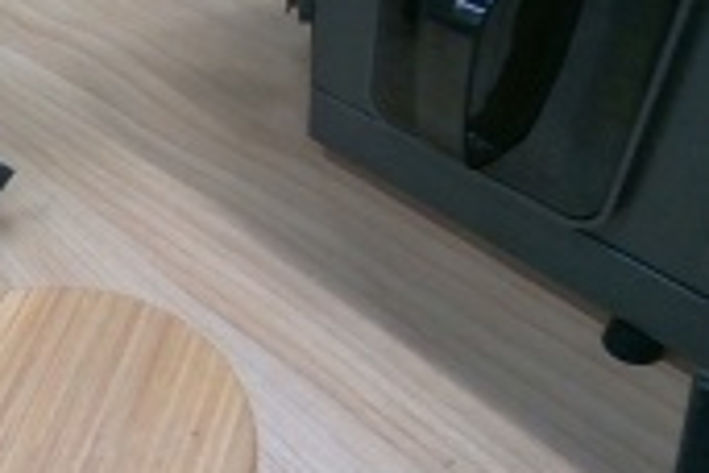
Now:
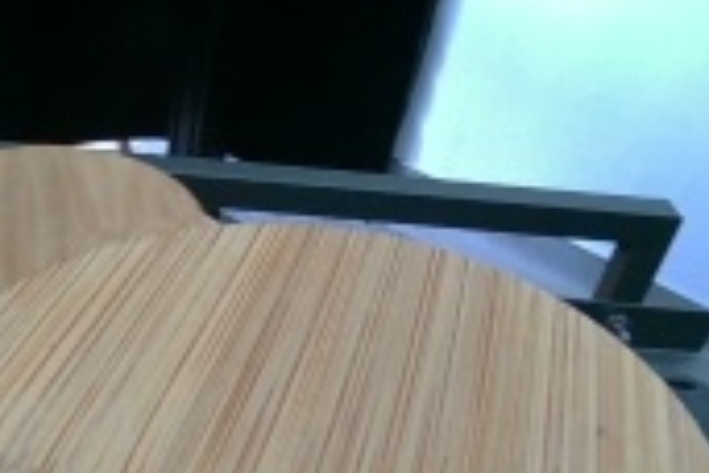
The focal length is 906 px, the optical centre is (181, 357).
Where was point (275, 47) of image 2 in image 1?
out of view
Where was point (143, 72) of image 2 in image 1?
out of view
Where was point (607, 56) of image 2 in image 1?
out of view
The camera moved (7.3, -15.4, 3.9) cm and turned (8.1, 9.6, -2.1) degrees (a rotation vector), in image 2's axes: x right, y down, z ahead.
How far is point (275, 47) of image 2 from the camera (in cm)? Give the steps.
In image 1: out of view, so can't triangulate
Depth by eye ≈ 140.3 cm
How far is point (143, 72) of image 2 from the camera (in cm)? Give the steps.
In image 1: out of view, so can't triangulate
Depth by eye ≈ 139.1 cm
